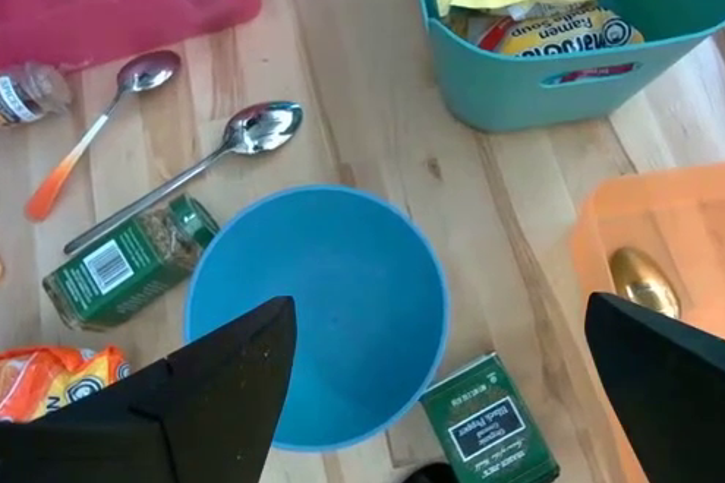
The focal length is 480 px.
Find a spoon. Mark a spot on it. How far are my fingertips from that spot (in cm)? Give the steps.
Where the fingertips would meet: at (453, 321), depth ≈ 10.9 cm
Spoon: at (144, 73), depth ≈ 37.8 cm
Forward = object depth - fingertip depth = 37.8 - 10.9 = 26.9 cm
Right of the fingertips ≈ -22.0 cm
Down from the fingertips ≈ -15.1 cm
Distance = √(forward² + right² + down²) = √(26.9² + (-22.0)² + (-15.1)²) = 37.9 cm
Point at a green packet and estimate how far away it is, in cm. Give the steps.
Location: (506, 467)
Opposite edges: (447, 457), (529, 413)
Size in the image = √((529 - 447)² + (457 - 413)²) = 93 px
Real size ≈ 5.7 cm
Depth = focal length × real size / size in the image = 480 × 5.7 / 93 = 29.4 cm
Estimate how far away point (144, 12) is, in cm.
35.8
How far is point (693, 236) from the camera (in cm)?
34.9
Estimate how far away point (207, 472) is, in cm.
6.8
